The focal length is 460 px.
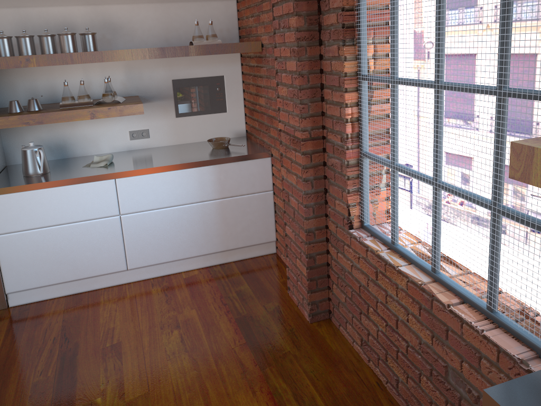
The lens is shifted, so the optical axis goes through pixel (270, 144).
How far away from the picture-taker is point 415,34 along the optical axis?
21.0ft

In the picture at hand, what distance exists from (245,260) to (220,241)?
0.90 feet

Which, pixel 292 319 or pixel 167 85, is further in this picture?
pixel 167 85

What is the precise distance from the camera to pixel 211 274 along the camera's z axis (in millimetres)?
3544

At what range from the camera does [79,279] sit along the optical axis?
3350 millimetres

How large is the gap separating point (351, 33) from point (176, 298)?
7.07 feet

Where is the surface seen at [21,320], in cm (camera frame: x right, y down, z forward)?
(-165, 117, 308)

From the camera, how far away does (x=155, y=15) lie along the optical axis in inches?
152

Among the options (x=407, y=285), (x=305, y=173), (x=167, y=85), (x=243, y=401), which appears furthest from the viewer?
(x=167, y=85)

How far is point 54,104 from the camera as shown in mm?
3631

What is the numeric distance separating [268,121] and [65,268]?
1.82 metres

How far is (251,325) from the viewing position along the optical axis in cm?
288

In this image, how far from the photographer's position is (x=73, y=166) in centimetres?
355

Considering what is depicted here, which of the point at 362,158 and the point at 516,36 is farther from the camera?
the point at 516,36

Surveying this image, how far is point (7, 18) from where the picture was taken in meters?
3.52

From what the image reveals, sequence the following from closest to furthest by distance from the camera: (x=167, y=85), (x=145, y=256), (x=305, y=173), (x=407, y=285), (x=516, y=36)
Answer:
(x=407, y=285) → (x=305, y=173) → (x=145, y=256) → (x=167, y=85) → (x=516, y=36)

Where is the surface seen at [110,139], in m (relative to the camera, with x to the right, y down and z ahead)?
(-1.35, -0.04, 3.92)

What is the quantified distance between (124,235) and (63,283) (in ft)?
1.77

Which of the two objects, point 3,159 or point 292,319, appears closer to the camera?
point 292,319

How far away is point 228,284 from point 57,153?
1.78 meters

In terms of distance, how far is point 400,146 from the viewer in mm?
6989

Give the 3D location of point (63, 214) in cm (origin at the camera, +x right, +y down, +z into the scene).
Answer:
(-144, 49, 323)

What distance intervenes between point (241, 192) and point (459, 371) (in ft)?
7.04
